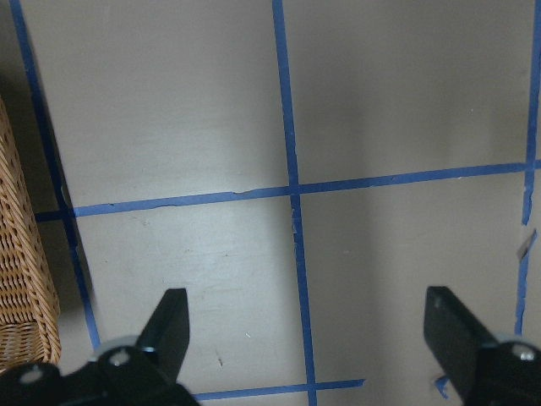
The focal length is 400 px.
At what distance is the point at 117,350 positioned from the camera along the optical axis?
9.9 cm

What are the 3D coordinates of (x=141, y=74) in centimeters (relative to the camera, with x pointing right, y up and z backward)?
(-13.0, 12.1, -37.7)

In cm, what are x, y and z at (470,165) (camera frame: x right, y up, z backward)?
(19.4, 3.6, -39.7)

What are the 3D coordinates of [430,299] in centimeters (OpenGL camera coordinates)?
(5.4, -3.4, -13.9)

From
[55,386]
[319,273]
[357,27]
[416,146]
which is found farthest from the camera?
[319,273]

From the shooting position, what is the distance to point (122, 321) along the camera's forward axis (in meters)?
0.442

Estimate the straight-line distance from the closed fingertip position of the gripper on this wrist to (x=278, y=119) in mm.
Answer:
257

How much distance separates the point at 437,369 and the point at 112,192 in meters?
0.410

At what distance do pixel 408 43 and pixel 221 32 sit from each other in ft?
0.576

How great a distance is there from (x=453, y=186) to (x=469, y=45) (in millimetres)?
135

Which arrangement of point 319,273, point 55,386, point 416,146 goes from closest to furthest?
point 55,386 → point 416,146 → point 319,273

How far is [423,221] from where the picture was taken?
0.412 metres

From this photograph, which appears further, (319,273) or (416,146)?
(319,273)

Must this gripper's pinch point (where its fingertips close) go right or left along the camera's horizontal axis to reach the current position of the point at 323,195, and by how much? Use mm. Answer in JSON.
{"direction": "right", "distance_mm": 36}

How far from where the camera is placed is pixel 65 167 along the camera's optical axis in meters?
0.399

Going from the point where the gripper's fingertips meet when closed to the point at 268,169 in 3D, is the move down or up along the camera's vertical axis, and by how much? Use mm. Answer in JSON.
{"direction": "up", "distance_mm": 71}

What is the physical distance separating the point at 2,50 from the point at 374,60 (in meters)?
0.352

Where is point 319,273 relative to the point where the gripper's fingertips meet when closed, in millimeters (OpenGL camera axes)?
(33, -39, -268)

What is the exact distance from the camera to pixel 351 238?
0.417m

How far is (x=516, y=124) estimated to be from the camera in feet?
1.266

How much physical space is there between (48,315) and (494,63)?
0.484 m

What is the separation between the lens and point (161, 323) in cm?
11.7

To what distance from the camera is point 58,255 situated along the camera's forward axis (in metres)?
0.422

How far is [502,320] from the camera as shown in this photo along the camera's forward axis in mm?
438

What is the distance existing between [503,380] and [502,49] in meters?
0.373
